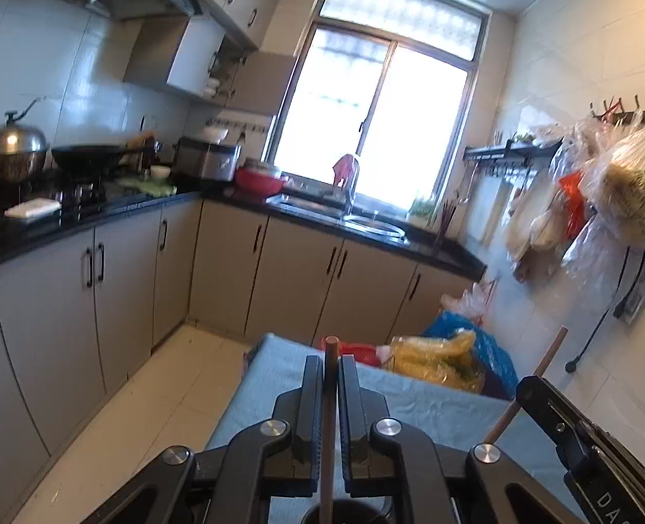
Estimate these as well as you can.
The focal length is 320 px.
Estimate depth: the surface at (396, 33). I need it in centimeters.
~169.3cm
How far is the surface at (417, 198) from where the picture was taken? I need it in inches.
~76.2in
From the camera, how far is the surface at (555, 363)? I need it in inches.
~28.5in
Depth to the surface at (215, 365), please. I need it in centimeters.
~145.2cm
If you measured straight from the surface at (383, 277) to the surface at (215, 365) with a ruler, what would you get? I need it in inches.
~36.7in
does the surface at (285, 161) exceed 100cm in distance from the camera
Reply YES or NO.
YES
